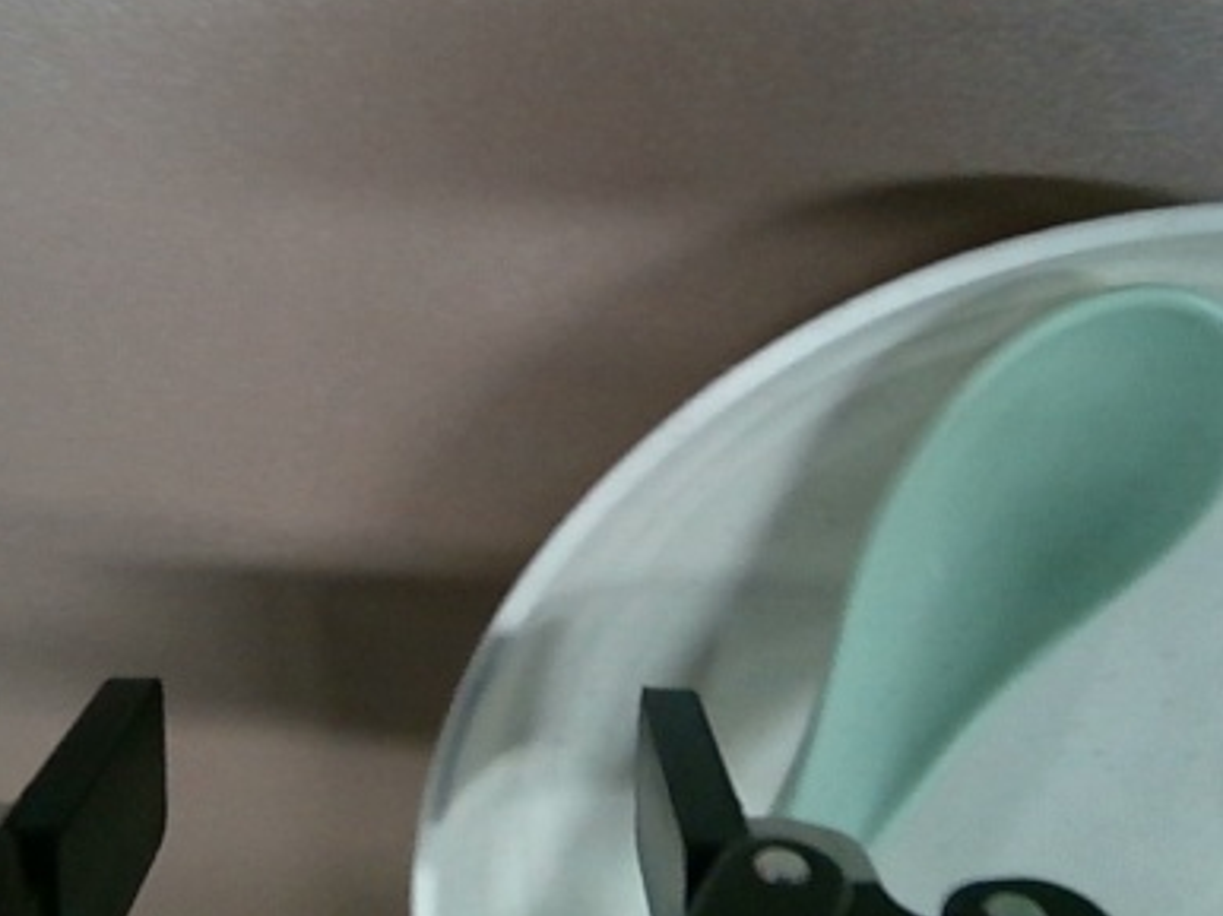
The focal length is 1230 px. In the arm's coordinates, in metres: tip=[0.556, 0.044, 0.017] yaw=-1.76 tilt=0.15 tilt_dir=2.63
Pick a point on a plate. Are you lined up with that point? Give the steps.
Plate: pixel (1186, 768)
Where the gripper would land: (411, 717)
Error right in the image ≈ 0.113 m
Error up in the image ≈ -0.008 m
Image right, in the arm's axes = (cos(yaw), sin(yaw)) = (cos(-1.76), sin(-1.76)) = (-0.188, -0.982)
Image up, in the arm's axes = (-sin(yaw), cos(yaw)) = (0.982, -0.188)
Move = error right × image right + error up × image up = 0.113 × (-0.188, -0.982) + (-0.008) × (0.982, -0.188) = (-0.029, -0.109) m
Goal = tip + move = (0.556, 0.044) + (-0.029, -0.109) = (0.527, -0.065) m
Length of the move = √((-0.029)² + (-0.109)²) = 0.113 m
Lined up (within 0.02 m)? 0.113 ≥ 0.02, so no
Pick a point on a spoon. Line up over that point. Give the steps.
Spoon: pixel (1094, 435)
Where the gripper would land: (411, 717)
Error right in the image ≈ 0.091 m
Error up in the image ≈ 0.046 m
Image right, in the arm's axes = (cos(yaw), sin(yaw)) = (cos(-1.76), sin(-1.76)) = (-0.188, -0.982)
Image up, in the arm's axes = (-sin(yaw), cos(yaw)) = (0.982, -0.188)
Move = error right × image right + error up × image up = 0.091 × (-0.188, -0.982) + 0.046 × (0.982, -0.188) = (0.028, -0.098) m
Goal = tip + move = (0.556, 0.044) + (0.028, -0.098) = (0.584, -0.054) m
Length of the move = √(0.028² + (-0.098)²) = 0.102 m
Lined up already (within 0.02 m)? 0.102 ≥ 0.02, so no
